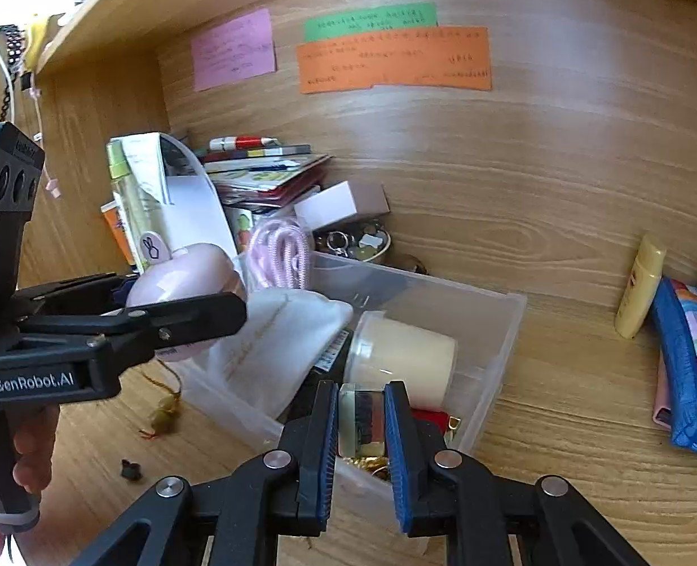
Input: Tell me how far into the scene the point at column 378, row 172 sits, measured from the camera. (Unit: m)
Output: 0.368
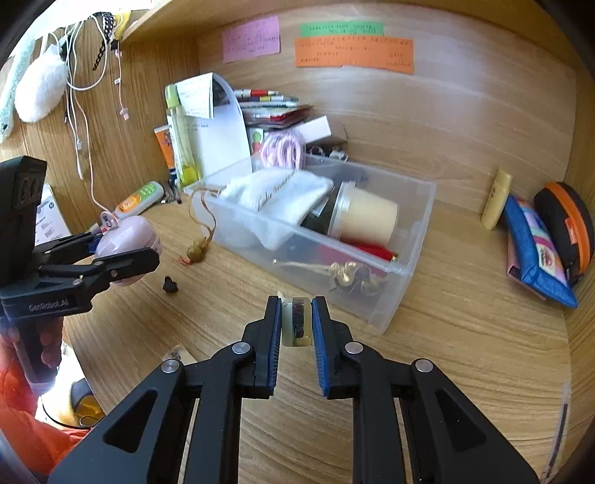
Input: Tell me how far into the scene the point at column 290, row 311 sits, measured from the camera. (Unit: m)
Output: 0.114
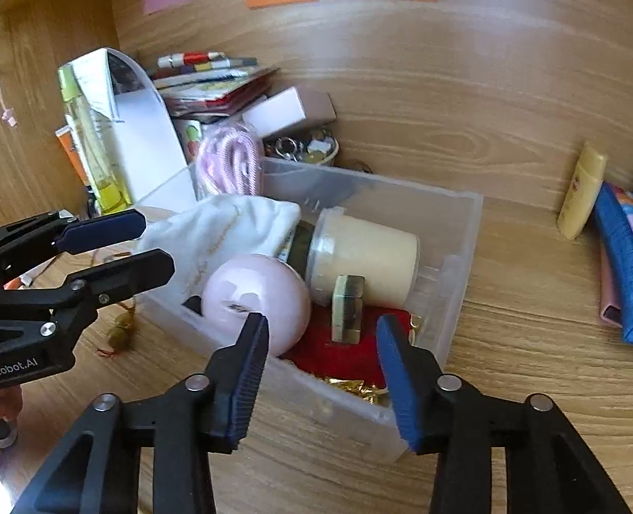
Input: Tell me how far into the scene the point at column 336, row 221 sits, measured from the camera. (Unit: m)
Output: 0.198
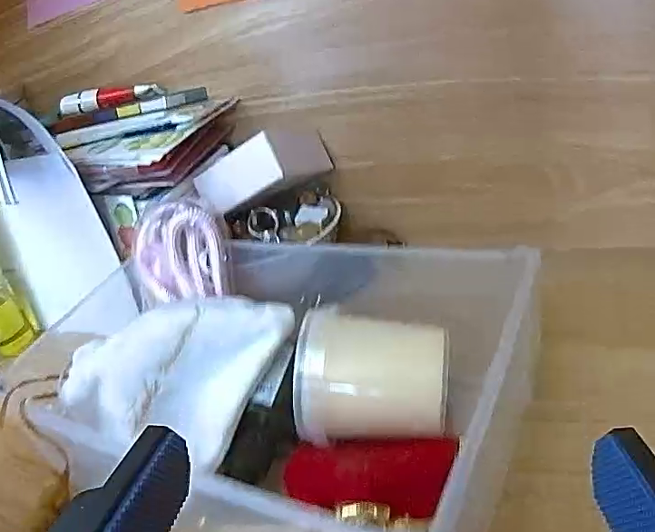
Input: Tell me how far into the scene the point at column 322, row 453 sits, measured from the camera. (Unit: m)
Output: 0.241
